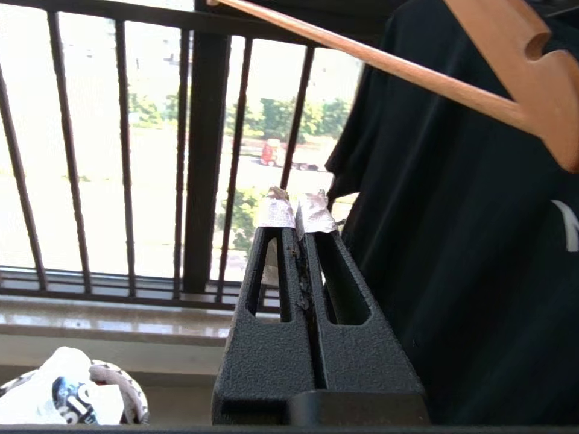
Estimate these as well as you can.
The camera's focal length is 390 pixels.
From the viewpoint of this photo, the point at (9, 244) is 972 millimeters away.
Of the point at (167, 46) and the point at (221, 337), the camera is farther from the point at (221, 337).
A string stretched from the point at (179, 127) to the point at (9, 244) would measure 578 millimeters.
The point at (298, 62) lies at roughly 793 millimeters from the camera.
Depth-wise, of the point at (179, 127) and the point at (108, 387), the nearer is the point at (108, 387).
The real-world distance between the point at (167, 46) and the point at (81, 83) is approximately 194 millimeters.
